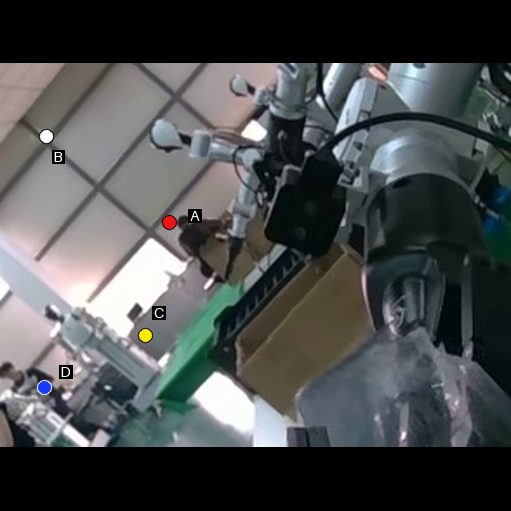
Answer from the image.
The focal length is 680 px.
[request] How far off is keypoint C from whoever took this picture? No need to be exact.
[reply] 23 feet.
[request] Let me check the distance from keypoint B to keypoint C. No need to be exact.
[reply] 8 feet.
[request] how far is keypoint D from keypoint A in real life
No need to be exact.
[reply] 7 feet.
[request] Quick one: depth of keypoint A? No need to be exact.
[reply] 24 feet.
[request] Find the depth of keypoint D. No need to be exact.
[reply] 22 feet.
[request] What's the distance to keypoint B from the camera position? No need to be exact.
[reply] 23 feet.
